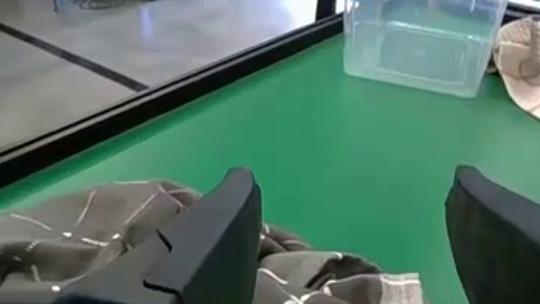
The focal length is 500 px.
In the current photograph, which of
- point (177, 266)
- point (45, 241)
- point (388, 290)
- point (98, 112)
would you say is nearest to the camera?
point (177, 266)

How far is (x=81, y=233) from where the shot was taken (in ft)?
0.720

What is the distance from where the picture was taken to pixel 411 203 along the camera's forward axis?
34.8 cm

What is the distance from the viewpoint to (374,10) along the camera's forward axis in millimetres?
484

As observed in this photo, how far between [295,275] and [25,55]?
269.4 centimetres

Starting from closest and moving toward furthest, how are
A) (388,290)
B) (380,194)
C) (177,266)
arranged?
(177,266), (388,290), (380,194)

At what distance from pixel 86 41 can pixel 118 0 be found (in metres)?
0.743

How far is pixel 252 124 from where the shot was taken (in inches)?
17.62

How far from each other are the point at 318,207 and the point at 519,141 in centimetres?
20.2

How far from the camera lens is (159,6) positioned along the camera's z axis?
323.0 centimetres

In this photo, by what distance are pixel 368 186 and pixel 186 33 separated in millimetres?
2647

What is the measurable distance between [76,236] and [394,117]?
1.037 feet

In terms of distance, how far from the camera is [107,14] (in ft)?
10.166

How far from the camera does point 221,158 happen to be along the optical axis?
40.1 centimetres

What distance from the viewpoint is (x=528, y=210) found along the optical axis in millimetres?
81

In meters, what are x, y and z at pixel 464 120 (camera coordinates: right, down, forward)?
(0.181, -0.029, 0.453)

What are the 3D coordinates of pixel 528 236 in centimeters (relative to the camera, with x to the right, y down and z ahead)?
(3.8, 1.2, 7.2)

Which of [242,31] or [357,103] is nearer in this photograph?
[357,103]

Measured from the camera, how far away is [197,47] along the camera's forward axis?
2.677 metres

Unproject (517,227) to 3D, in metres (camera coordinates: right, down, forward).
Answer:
(0.038, 0.012, 0.075)

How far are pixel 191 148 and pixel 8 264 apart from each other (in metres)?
0.220

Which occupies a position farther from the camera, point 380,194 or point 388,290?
point 380,194

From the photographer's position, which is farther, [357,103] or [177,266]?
[357,103]
